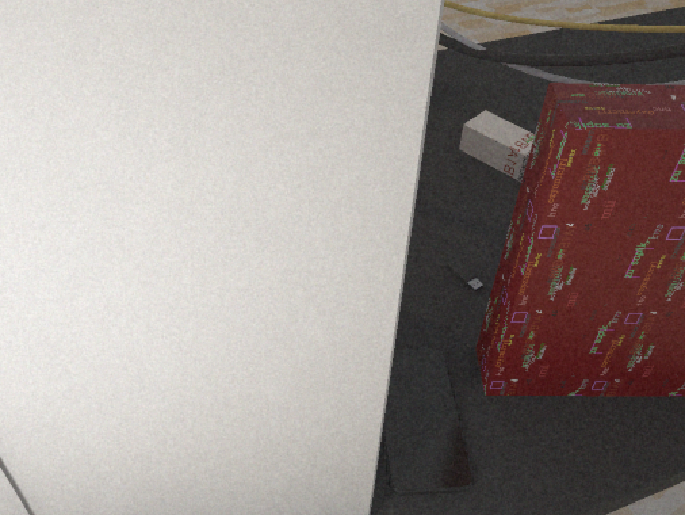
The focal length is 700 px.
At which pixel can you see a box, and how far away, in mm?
(632, 244), 501 mm

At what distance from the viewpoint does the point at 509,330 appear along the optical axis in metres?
0.565

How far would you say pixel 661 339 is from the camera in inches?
22.80

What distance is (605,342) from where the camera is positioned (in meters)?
0.580

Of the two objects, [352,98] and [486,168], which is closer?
[352,98]

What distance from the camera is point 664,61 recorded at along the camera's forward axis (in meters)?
1.087

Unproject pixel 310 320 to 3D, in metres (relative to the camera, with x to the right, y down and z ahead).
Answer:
(-0.016, 0.032, 0.358)

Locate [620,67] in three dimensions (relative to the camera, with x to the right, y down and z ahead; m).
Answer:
(0.425, -0.290, 1.070)

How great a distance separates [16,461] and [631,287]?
44.2cm

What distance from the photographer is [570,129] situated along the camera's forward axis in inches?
16.95

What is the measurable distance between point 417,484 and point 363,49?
0.401 meters

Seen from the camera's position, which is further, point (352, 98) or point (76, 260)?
point (76, 260)

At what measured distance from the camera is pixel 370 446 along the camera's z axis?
454mm

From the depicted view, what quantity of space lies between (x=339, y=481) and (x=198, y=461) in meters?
0.102

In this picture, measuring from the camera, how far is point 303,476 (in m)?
0.470

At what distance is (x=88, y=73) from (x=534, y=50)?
97.0cm

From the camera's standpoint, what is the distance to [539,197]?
1.594 ft
